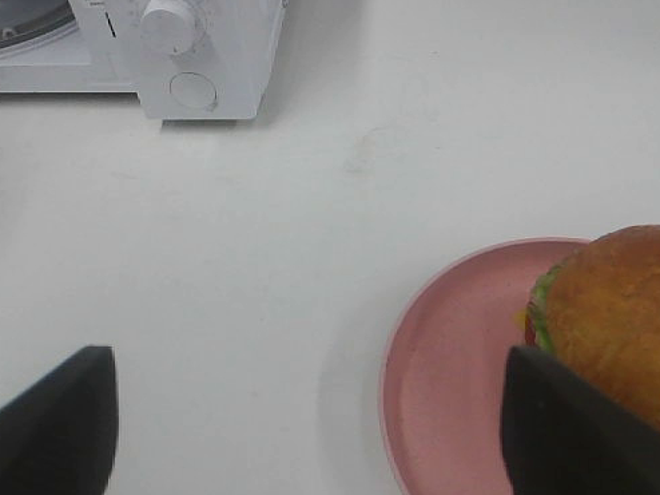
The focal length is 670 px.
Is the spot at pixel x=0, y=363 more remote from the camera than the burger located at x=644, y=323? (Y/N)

Y.

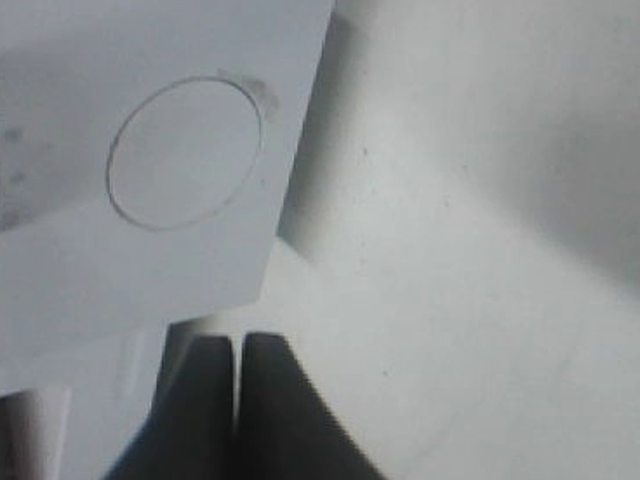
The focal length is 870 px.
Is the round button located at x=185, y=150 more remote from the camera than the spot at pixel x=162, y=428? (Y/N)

Y.

